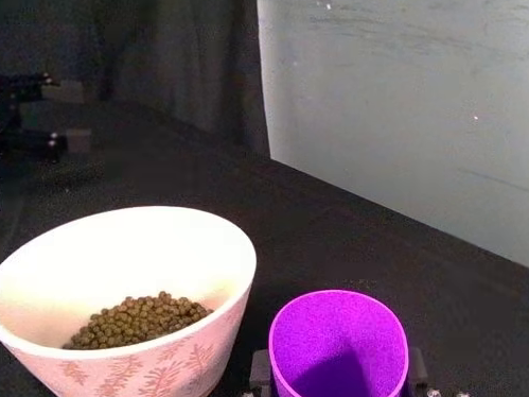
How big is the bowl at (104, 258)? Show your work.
Physical span ≈ 12.8 cm
Edge pixels: (50, 389), (210, 213)
Apparent span = √((210 − 50)² + (389 − 213)²) = 238 px
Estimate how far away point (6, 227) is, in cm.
40.7
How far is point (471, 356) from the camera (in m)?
0.297
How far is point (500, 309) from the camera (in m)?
0.333
